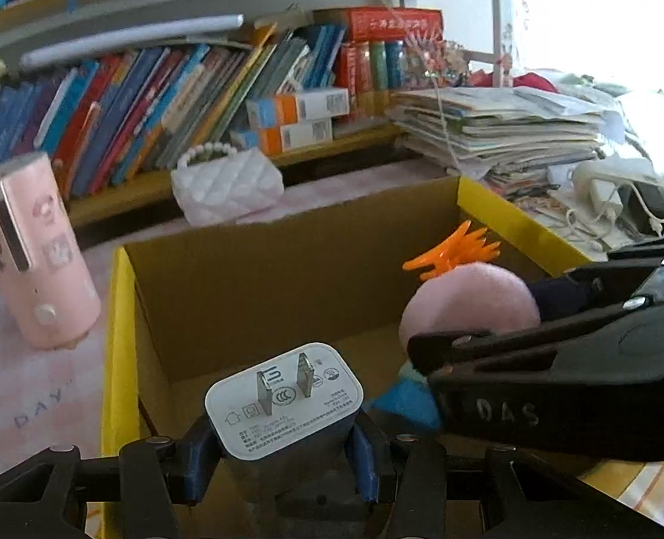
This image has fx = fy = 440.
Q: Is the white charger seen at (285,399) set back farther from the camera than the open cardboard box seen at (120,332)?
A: No.
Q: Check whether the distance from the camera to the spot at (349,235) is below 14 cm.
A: No.
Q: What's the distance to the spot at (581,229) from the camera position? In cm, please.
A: Estimated at 47.9 cm.
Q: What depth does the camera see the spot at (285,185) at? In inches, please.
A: I'd say 25.1 in.
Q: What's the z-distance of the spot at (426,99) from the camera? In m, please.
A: 0.582 m or so.
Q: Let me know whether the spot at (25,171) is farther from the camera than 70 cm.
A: No.
